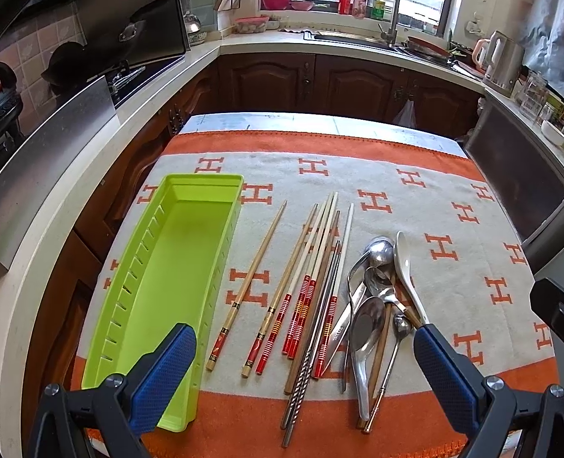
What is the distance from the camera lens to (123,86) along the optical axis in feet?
1.52

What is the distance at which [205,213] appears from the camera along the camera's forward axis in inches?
13.18

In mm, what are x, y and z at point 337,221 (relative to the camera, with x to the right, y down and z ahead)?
(72, -10, 332)

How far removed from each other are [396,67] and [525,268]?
0.83 m

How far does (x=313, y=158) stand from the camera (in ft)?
1.38

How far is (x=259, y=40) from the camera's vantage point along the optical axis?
0.76 meters

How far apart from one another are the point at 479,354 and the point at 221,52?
42.09 inches

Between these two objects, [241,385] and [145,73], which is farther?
[145,73]

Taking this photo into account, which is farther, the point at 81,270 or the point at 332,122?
the point at 332,122

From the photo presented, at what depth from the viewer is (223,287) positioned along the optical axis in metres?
0.27

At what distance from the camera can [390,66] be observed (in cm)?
77.3

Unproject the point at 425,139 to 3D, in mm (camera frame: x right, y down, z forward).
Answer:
(324, -215, 506)

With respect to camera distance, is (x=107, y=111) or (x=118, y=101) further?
(x=118, y=101)

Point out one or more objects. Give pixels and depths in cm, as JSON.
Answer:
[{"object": "white ceramic spoon", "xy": [407, 270], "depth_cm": 27.9}, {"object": "lime green utensil tray", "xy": [173, 270], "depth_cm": 28.0}]

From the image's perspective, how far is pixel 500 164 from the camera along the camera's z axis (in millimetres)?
711

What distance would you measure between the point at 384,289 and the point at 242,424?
0.659 ft

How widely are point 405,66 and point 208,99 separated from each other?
0.73 meters

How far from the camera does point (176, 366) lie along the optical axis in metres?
0.09
